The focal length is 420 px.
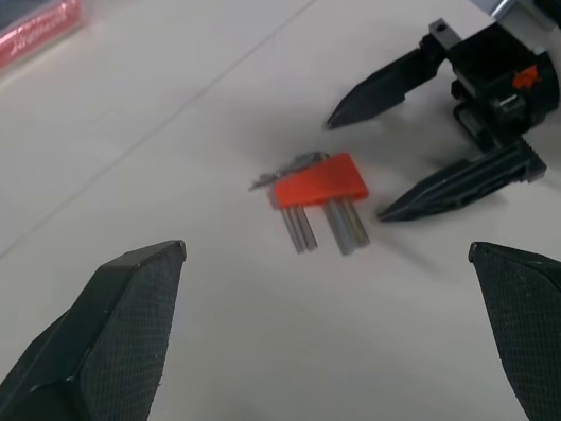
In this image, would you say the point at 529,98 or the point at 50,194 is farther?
the point at 50,194

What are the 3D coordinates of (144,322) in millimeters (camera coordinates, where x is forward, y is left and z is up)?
(76, 25, -21)

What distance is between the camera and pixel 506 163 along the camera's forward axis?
7.38 inches

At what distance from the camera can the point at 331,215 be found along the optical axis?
0.219m

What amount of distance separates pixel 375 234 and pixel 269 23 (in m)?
0.204

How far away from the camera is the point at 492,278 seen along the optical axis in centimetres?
9.0

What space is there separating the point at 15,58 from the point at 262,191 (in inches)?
8.31

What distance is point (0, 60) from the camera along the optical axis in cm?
29.0

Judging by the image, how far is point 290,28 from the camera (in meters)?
0.324

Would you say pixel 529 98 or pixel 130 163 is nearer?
pixel 529 98

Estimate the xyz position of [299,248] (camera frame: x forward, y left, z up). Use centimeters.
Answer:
(20.9, -1.0, -1.9)

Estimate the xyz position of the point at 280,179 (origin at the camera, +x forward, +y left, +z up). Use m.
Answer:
(0.234, 0.000, 0.017)

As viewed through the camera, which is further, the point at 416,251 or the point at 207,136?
the point at 207,136

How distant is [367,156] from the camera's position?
0.793 feet

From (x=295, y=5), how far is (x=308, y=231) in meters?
0.221

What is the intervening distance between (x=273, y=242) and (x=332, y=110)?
101 mm

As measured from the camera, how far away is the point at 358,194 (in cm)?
22.3

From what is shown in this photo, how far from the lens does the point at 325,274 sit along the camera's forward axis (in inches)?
7.90

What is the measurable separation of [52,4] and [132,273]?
1.020 ft

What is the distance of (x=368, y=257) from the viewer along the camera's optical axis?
20.5 centimetres

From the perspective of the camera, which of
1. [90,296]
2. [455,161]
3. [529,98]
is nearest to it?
[90,296]

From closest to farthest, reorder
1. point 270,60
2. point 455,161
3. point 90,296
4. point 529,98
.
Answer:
point 90,296
point 529,98
point 455,161
point 270,60
